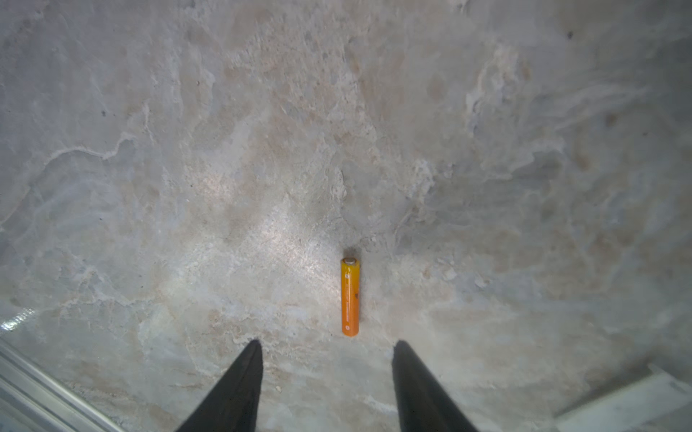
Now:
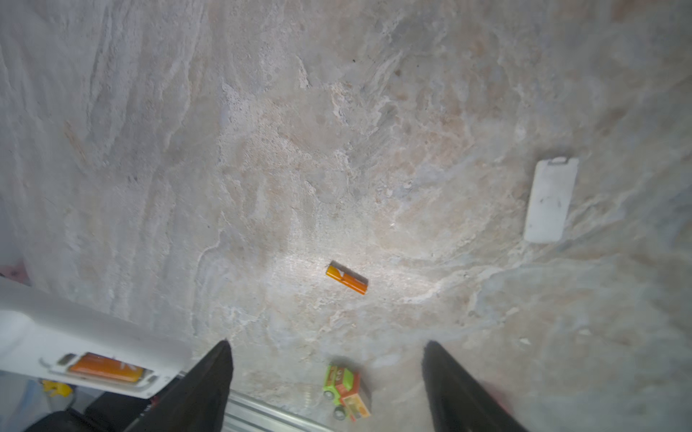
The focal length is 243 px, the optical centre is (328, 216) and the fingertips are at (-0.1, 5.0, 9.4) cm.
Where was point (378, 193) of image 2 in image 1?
[435, 265]
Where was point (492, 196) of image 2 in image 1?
[564, 361]
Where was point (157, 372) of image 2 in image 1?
out of view
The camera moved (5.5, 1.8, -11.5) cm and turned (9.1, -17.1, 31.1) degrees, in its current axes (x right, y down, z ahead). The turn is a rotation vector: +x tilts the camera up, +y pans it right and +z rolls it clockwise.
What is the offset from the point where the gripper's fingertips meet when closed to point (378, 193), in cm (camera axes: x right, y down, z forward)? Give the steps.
In image 1: (435, 265)
Lens distortion: small
Corrected for the turn = (435, 265) rotated by (-9.1, 17.1, -31.1) degrees = (565, 218)
Parallax in x = 565 − 378 = 187 px
Pixels from centre = 565 − 328 = 237 px
Depth = (focal length × move right − pixels from centre × move ahead) ÷ parallax = (243 × 5.5 − 237 × (-11.5)) ÷ 187 = (1336.5 − (-2725.5)) ÷ 187 = 4062 ÷ 187 = 21.7 cm
Right of the camera ≈ 4.6 cm
Down from the camera ≈ -1.9 cm
From the fingertips = (right, down, depth) − fingertips = (4.6, -1.9, 21.7) − (-0.1, 5.0, 9.4) = (4.7, -6.9, 12.3) cm
Would the fingertips close on that exact spot? no
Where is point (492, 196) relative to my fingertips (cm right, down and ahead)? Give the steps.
In image 1: (564, 361)
Lens distortion: small
Corrected for the turn = (564, 361) rotated by (-9.1, 17.1, -31.1) degrees = (915, 241)
Parallax in x = 915 − 492 = 423 px
Pixels from centre = 915 − 328 = 587 px
Depth = (focal length × move right − pixels from centre × move ahead) ÷ parallax = (243 × 5.5 − 587 × (-11.5)) ÷ 423 = (1336.5 − (-6750.5)) ÷ 423 = 8087 ÷ 423 = 19.1 cm
Right of the camera ≈ 13.1 cm
Down from the camera ≈ -1.5 cm
From the fingertips = (right, down, depth) − fingertips = (13.1, -1.5, 19.1) − (-0.1, 5.0, 9.4) = (13.2, -6.5, 9.7) cm
Would the fingertips close on that exact spot? no
